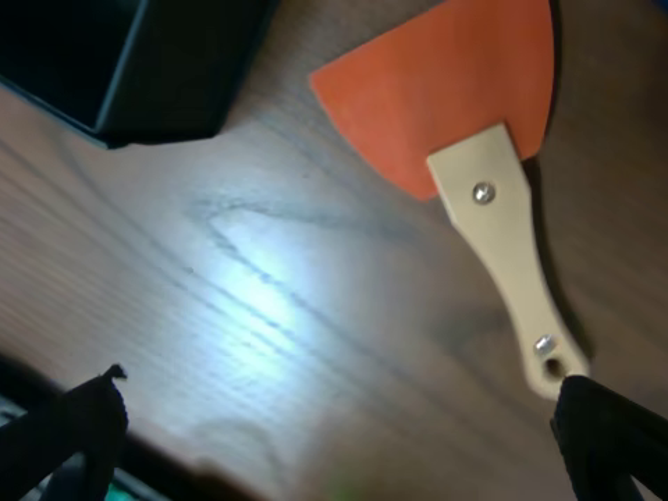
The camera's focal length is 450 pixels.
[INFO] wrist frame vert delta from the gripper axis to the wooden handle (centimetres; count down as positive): -2.3
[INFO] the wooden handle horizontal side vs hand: right
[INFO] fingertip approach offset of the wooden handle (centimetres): 11.5
